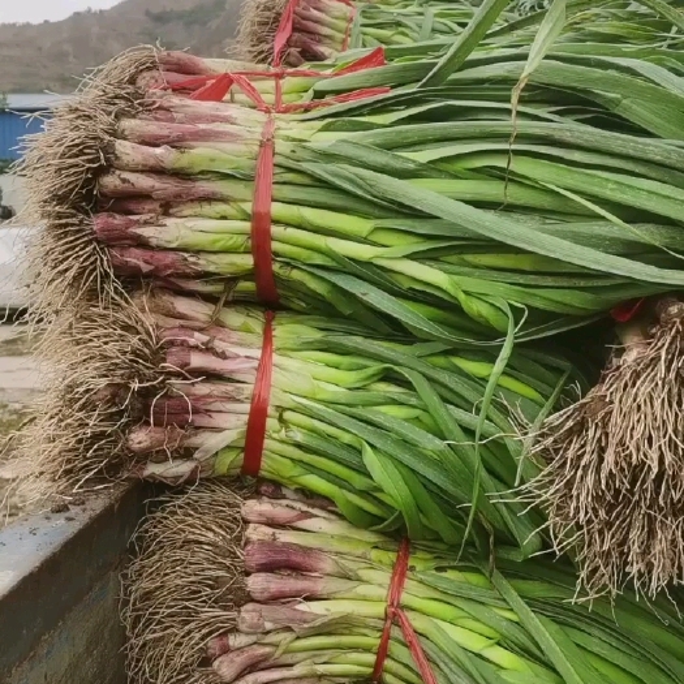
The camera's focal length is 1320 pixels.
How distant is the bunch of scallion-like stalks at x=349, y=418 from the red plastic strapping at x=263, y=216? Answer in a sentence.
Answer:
The distance from the red plastic strapping at x=263, y=216 to the bunch of scallion-like stalks at x=349, y=418 is 0.24 metres.
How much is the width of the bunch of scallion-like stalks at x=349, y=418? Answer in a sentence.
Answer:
From the image, the width of the bunch of scallion-like stalks at x=349, y=418 is estimated at 0.18 metres.
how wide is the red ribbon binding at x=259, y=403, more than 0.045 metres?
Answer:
No.
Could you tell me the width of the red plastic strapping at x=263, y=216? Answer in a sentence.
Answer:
Width-wise, the red plastic strapping at x=263, y=216 comes in at 0.02 metres.
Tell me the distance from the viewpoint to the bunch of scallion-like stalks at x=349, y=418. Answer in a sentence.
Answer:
Measured from the camera, the bunch of scallion-like stalks at x=349, y=418 is 1.42 metres away.
